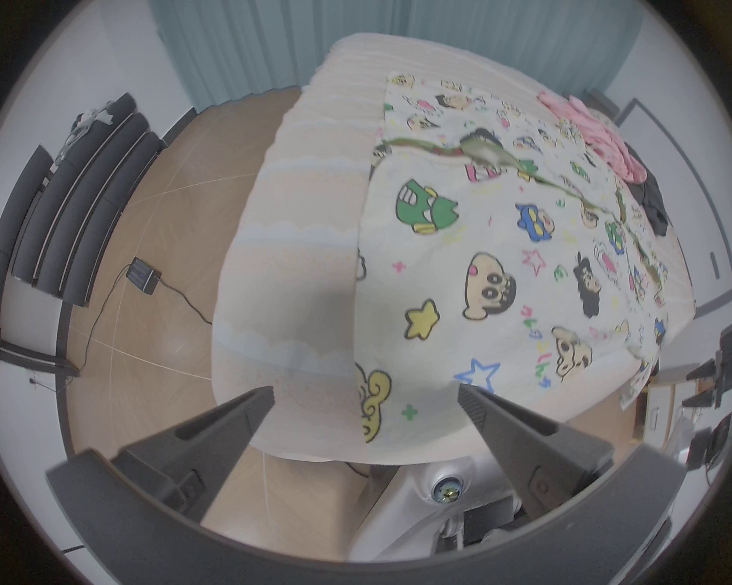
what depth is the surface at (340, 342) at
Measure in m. Around 0.104 m.
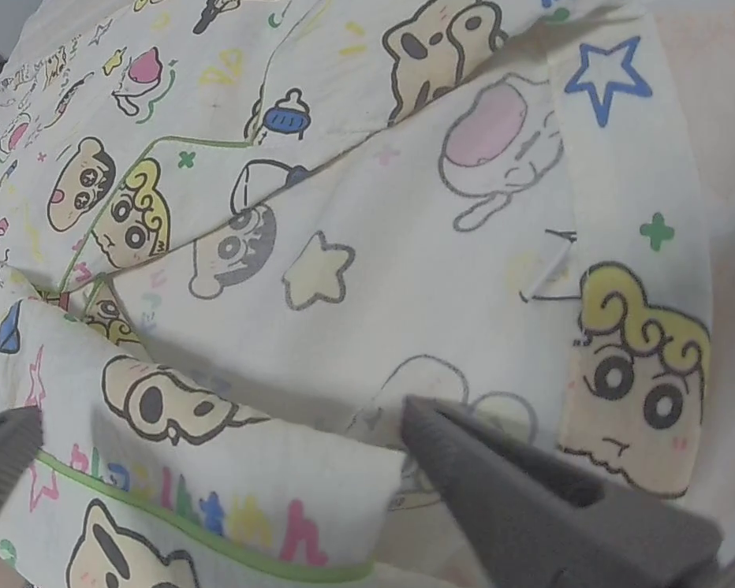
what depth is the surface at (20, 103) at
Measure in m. Around 0.277 m.
